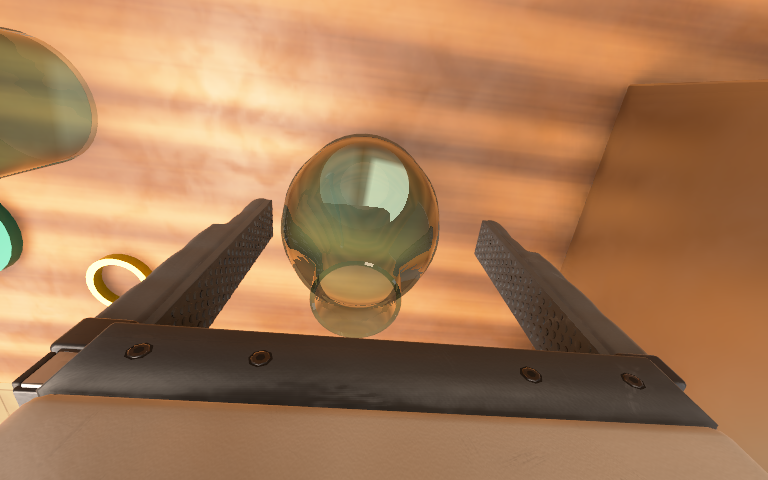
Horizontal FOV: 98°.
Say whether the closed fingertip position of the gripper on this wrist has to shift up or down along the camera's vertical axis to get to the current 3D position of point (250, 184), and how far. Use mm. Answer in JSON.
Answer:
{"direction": "up", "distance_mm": 38}

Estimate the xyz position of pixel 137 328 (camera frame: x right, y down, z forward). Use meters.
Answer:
(-0.054, 0.019, 0.073)

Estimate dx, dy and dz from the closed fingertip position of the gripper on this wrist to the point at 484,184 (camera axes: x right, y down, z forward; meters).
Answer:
(0.089, -0.039, 0.072)

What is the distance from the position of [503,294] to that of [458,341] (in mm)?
194

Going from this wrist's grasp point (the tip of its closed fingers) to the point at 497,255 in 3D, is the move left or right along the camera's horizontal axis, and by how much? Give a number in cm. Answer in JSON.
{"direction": "right", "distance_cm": 6.5}

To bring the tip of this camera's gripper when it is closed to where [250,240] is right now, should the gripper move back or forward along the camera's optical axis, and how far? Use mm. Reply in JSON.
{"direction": "back", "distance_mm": 43}

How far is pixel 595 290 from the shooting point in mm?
266

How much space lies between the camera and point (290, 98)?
248 mm

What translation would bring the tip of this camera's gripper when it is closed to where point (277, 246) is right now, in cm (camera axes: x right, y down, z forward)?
(-9.1, 1.3, 8.8)

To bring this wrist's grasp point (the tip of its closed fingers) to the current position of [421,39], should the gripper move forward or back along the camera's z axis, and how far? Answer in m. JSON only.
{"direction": "forward", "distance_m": 0.028}

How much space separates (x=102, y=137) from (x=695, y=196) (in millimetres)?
405

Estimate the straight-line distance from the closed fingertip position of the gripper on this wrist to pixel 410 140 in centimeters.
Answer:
9.4

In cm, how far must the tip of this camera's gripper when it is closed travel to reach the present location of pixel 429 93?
11.7

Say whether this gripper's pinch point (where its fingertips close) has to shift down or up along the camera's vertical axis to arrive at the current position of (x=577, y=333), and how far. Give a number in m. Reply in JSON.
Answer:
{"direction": "down", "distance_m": 0.039}

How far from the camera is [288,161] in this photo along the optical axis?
0.27 meters

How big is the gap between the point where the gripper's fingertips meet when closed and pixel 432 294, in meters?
0.14

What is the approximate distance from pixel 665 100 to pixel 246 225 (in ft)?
0.89

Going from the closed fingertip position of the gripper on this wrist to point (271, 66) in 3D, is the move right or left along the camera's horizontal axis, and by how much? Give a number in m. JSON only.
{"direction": "left", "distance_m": 0.077}

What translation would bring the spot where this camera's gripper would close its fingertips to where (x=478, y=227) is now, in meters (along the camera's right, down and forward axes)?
(0.088, -0.004, 0.087)

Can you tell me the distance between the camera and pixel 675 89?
0.21m
